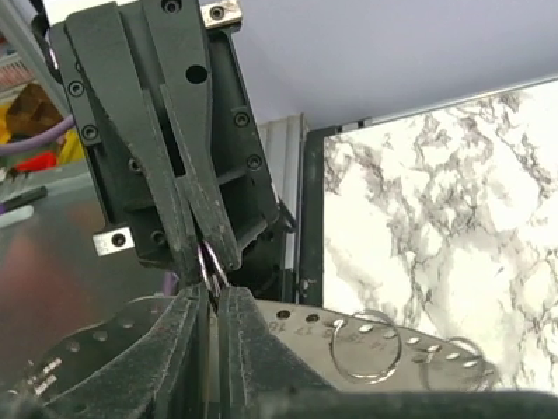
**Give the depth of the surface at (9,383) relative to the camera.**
Roughly 24.2 inches.

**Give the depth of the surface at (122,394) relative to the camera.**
Roughly 2.9 inches.

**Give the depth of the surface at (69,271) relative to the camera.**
Roughly 28.7 inches.

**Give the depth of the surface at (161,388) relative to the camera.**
Roughly 3.2 inches.

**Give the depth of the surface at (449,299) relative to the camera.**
Roughly 20.0 inches.

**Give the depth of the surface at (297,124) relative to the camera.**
Roughly 30.7 inches.

